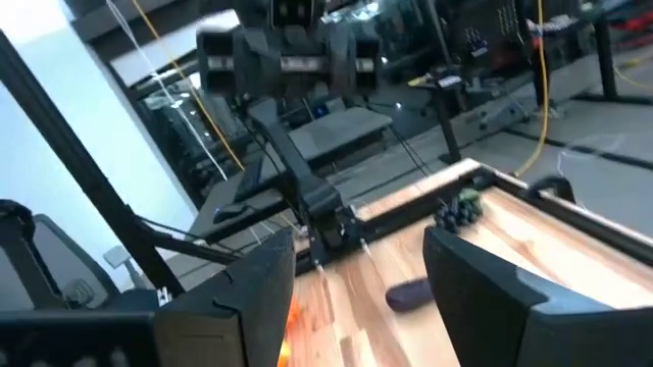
How far does the camera sit from the spot at (x=451, y=228), in mm? Roughly is fine. Say it as you would aloud.
Answer: Six hundred thirteen millimetres
How far does the camera sit from the spot at (x=634, y=186), in mm? Roughly is fine. Say it as you would aloud.
Answer: One thousand eight hundred fourteen millimetres
How far does the camera sit from the spot at (x=466, y=349), in mm? Roughly is fine. Say it as you would aloud.
Answer: Seventy-nine millimetres
How far does the camera sit from the spot at (x=358, y=176), in mm? Roughly is fine. Say it as you would aloud.
Answer: Three thousand five hundred eighty-eight millimetres
How far does the camera sit from the spot at (x=249, y=120), in mm? Roughly is fine. Say it as you would aloud.
Answer: Six hundred ninety-six millimetres
How far does the camera sit from the spot at (x=609, y=101), in mm? Roughly is fine. Say it as you would aloud.
Answer: Two thousand eight hundred sixty-two millimetres
What's the depth of the spot at (x=321, y=230) in this frame, in mm? Roughly is fine. Say it as you would aloud.
Answer: Seven hundred nine millimetres
